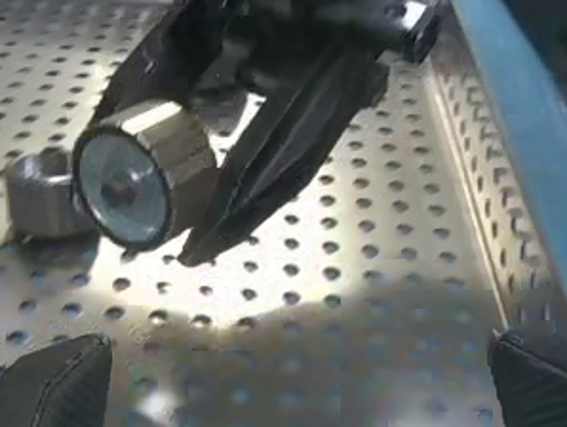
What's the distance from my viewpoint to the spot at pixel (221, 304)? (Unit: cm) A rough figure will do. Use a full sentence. Measured from the camera, the spot at pixel (221, 304) is 25 centimetres away.
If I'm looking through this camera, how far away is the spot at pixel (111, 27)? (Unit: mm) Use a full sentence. From where the picture was taken, the spot at pixel (111, 27) is about 409 millimetres away.
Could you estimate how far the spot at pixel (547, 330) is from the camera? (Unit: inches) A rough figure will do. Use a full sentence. Looking through the camera, the spot at pixel (547, 330) is about 9 inches away.
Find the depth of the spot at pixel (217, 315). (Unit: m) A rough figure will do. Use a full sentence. The z-distance from the camera to the spot at pixel (217, 315) is 0.25 metres.
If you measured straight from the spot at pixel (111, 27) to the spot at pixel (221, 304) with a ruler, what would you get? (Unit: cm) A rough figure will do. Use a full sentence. The straight-line distance between the spot at pixel (111, 27) and the spot at pixel (221, 304) is 22 centimetres.
